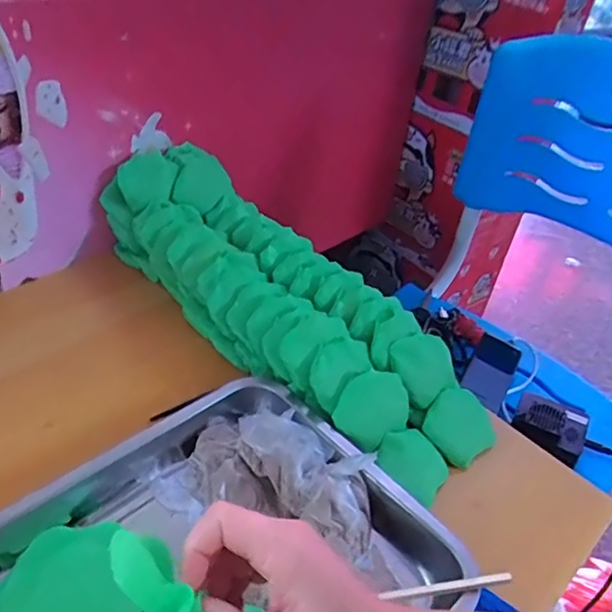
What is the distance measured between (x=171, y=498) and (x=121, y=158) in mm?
450

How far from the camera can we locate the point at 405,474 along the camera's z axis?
499 millimetres

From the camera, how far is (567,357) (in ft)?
5.872

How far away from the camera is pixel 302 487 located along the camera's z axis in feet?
1.435

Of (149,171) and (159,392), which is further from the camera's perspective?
(149,171)

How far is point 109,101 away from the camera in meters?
0.679

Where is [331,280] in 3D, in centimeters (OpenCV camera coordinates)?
(2.7, -2.7, 58.8)

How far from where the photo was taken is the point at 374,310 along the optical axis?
562 millimetres

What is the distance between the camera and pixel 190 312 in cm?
62.7

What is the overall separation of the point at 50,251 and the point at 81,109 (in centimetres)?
17.7

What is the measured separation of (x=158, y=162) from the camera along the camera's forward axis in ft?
2.310

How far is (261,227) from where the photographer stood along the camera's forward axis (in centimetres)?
66.9

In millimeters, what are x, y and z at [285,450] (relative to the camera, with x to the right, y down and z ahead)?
(-17, 118, 452)

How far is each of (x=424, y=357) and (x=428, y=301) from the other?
0.332 m

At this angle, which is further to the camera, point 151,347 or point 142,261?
point 142,261

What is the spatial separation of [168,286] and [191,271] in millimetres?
64

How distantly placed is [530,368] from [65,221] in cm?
65.2

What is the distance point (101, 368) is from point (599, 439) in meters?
0.630

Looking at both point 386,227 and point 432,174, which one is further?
point 386,227

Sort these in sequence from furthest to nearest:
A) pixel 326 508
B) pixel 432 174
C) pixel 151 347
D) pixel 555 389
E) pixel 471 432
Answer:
pixel 432 174, pixel 555 389, pixel 151 347, pixel 471 432, pixel 326 508

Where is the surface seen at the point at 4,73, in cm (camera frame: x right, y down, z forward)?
(-31.3, -24.1, 57.8)

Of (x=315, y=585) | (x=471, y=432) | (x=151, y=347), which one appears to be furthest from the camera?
(x=151, y=347)

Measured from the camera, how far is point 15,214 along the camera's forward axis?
64.6cm
